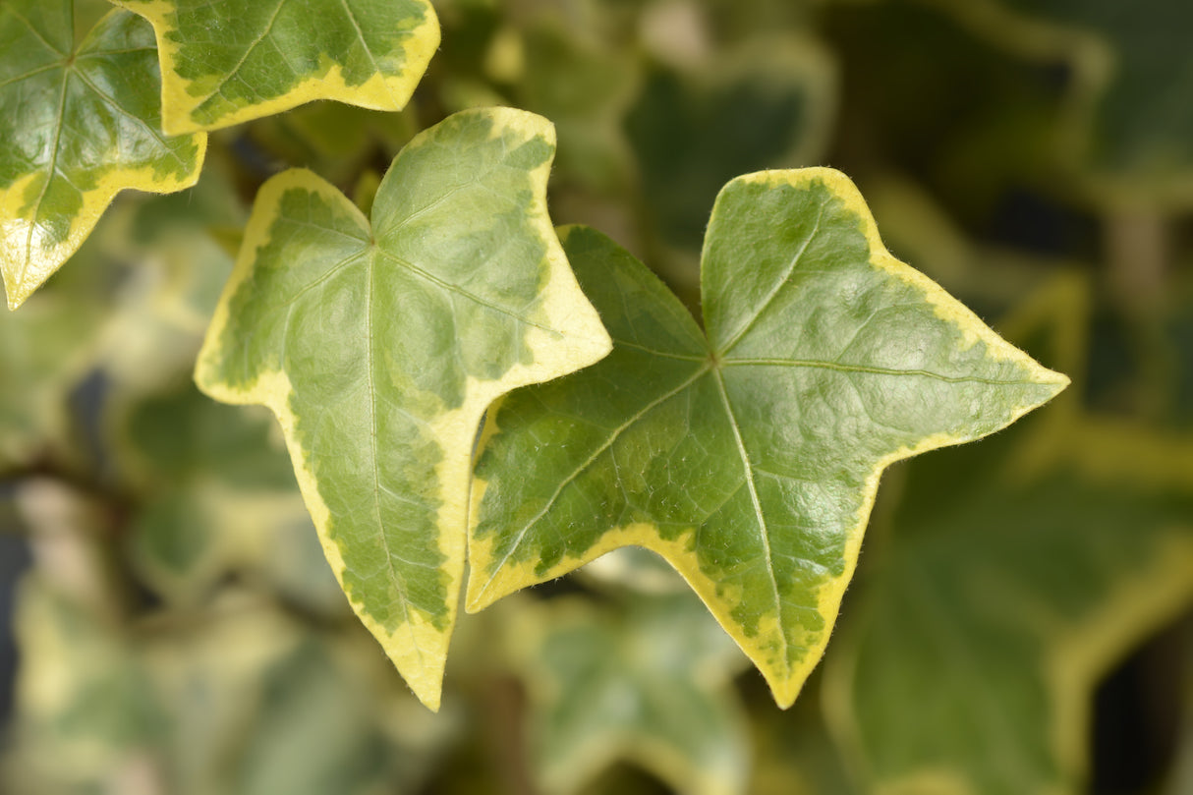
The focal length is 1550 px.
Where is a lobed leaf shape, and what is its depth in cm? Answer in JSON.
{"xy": [745, 417], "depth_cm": 13.4}
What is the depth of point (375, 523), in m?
0.129
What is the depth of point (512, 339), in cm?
12.6
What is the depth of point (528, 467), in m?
0.129
